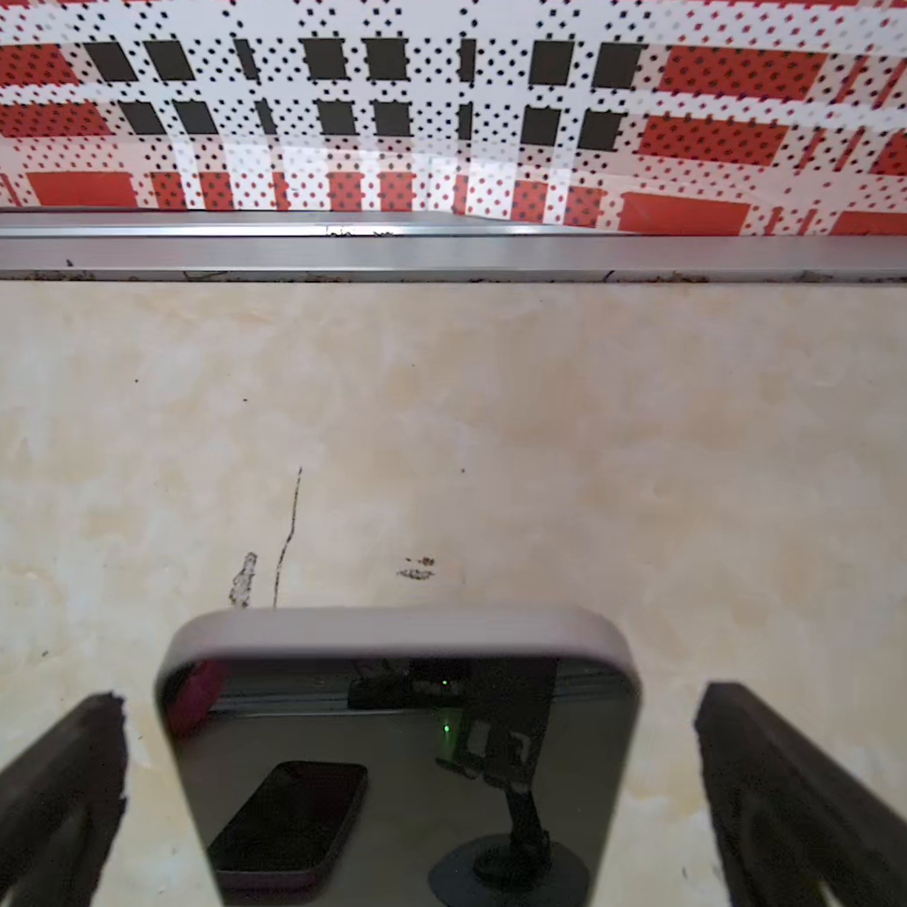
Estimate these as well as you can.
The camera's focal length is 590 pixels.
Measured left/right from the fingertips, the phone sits 0.9 inches left.
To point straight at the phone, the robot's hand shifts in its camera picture down.
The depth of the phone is 4.1 inches.
